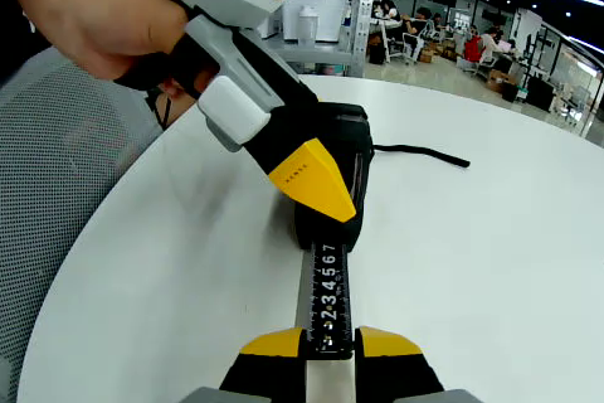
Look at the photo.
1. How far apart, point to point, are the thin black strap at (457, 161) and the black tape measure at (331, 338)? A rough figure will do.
Approximately 10 inches.
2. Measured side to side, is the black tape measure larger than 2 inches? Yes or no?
No.
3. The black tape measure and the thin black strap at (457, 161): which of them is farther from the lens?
The farther one is the thin black strap.
